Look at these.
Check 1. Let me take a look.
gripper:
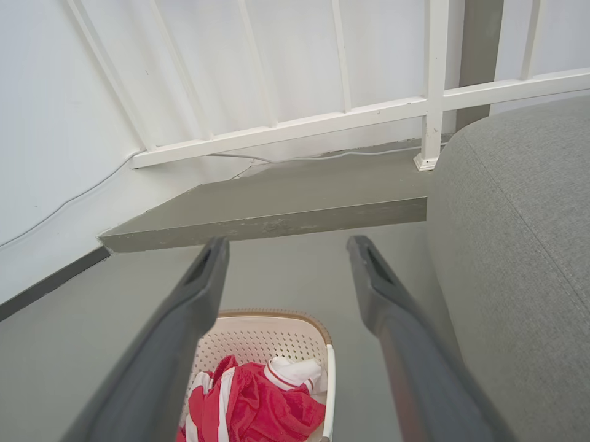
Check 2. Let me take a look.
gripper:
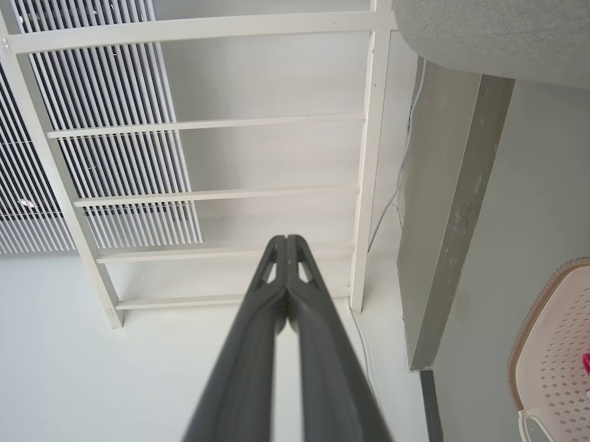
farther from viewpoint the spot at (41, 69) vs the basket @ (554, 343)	spot at (41, 69)
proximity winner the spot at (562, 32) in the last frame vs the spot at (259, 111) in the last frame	spot at (562, 32) in the last frame
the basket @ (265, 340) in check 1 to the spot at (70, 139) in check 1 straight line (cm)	74.8
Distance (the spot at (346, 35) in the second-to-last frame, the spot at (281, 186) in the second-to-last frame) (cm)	46.2
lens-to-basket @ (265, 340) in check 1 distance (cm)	50.7
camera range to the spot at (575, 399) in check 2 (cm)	43.7
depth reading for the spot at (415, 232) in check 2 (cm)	93.8
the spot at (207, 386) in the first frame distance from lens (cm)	49.3
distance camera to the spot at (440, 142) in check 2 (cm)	76.4
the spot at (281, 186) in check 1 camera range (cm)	90.9
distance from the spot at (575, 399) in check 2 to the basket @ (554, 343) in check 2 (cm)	9.4
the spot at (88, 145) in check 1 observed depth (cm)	79.9
